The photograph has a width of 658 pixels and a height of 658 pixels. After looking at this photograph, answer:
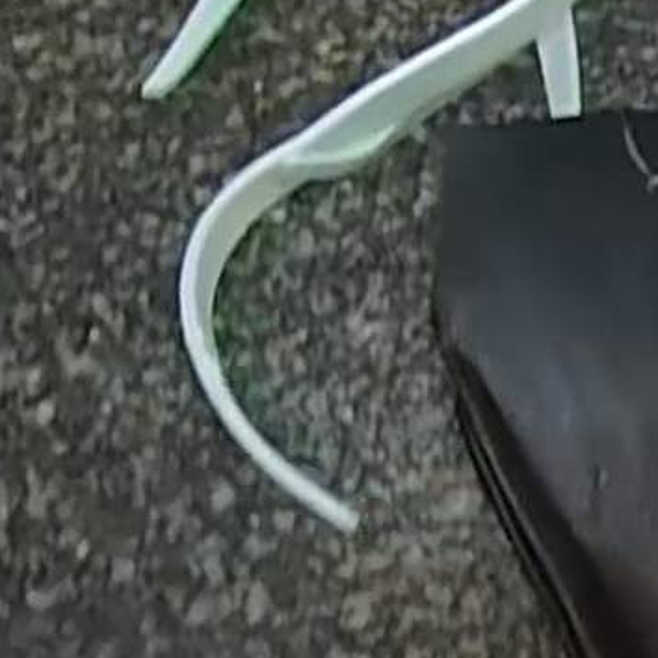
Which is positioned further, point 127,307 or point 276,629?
point 127,307

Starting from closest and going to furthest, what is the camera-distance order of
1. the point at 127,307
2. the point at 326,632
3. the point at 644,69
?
1. the point at 326,632
2. the point at 127,307
3. the point at 644,69

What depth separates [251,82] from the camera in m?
0.33

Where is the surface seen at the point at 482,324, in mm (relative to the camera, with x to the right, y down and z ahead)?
(31, -1, 263)

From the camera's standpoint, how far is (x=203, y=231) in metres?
0.29

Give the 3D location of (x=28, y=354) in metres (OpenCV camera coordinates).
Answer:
(-0.064, 0.005, 0.289)

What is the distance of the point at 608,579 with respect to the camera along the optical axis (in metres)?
0.24

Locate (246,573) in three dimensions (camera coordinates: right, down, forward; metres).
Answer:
(-0.016, 0.048, 0.259)

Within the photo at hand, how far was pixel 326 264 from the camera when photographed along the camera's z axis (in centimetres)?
29.8

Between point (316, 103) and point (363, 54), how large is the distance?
2.0cm

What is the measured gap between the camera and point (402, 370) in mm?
282

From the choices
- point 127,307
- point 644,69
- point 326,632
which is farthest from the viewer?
point 644,69

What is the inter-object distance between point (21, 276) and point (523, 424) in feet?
0.39

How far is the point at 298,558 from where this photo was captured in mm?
260

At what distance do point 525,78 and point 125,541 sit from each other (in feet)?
0.50

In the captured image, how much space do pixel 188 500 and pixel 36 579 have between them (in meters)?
0.03

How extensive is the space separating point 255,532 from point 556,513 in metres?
0.06

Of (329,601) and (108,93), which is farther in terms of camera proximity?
(108,93)

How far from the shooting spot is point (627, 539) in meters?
0.25

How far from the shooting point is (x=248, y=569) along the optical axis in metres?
0.26

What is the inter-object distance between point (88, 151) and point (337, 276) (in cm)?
7.1

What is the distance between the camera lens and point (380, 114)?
29.9 cm

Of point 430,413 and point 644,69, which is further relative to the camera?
point 644,69
